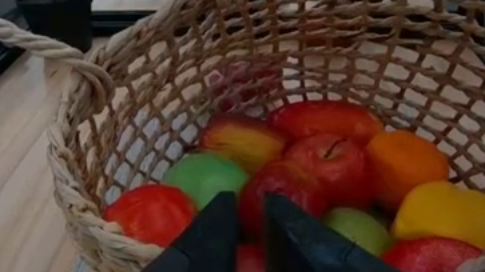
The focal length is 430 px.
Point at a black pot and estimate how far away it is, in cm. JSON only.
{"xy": [56, 18], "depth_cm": 65.2}
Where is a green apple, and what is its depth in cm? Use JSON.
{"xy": [205, 175], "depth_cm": 32.8}
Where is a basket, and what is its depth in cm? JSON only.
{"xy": [392, 38], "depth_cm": 33.1}
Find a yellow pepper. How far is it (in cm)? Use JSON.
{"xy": [448, 211], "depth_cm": 29.8}
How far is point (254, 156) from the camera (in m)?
0.350
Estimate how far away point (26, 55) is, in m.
0.707
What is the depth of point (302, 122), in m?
0.362
